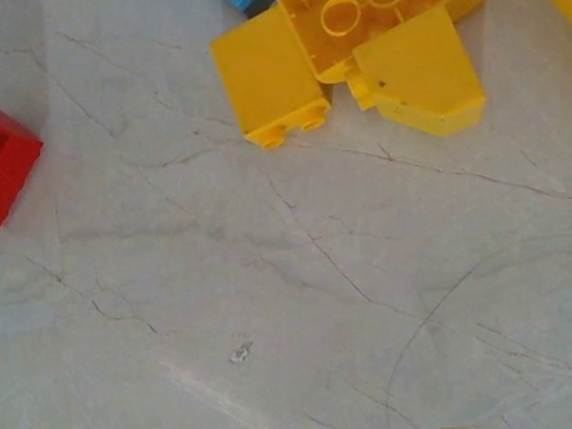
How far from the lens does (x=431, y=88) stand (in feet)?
0.536

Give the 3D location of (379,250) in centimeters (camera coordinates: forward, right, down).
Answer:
(19.6, 3.3, 1.3)

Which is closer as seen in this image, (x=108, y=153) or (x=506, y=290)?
(x=506, y=290)

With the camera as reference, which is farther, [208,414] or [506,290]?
[208,414]

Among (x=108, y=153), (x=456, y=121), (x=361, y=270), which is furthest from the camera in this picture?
(x=108, y=153)

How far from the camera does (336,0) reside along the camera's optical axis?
0.602 feet

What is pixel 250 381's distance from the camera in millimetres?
206

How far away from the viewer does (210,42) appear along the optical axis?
8.60 inches

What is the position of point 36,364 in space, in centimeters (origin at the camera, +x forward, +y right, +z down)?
(23.4, -11.2, 6.7)

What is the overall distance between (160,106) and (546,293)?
0.159 m

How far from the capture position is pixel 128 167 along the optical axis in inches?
8.89

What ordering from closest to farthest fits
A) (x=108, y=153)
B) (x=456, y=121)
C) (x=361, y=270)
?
1. (x=456, y=121)
2. (x=361, y=270)
3. (x=108, y=153)

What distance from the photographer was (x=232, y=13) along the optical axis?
0.709 ft

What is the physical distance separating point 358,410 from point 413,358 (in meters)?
0.027

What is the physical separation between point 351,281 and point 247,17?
0.108 meters

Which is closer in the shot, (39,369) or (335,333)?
(335,333)

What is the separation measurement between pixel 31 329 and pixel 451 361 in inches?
7.01

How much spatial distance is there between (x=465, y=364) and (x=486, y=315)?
0.018m

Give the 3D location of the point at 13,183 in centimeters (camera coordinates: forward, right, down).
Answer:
(23.0, -11.8, -1.3)

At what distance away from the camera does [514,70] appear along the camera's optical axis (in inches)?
7.38

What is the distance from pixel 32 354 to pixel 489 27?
0.739ft

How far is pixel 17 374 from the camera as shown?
0.776ft

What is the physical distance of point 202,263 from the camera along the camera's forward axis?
0.215 m
